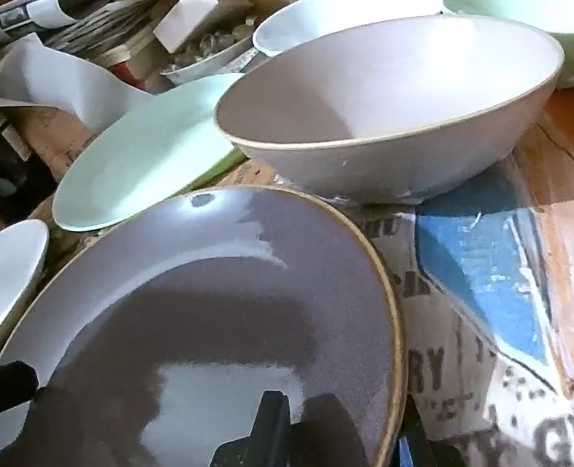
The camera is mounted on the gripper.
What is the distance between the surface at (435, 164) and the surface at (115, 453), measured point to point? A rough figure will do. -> roughly 16 centimetres
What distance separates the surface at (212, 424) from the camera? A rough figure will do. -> roughly 14 centimetres
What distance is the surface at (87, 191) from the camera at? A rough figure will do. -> roughly 34 centimetres
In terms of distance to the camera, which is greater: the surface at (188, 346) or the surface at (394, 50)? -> the surface at (394, 50)
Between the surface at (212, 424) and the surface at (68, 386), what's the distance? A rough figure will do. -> roughly 9 centimetres
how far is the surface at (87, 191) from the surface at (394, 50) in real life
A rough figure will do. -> roughly 25 centimetres
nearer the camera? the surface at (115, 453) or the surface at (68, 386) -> the surface at (115, 453)
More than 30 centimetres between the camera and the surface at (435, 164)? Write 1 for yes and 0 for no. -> 0
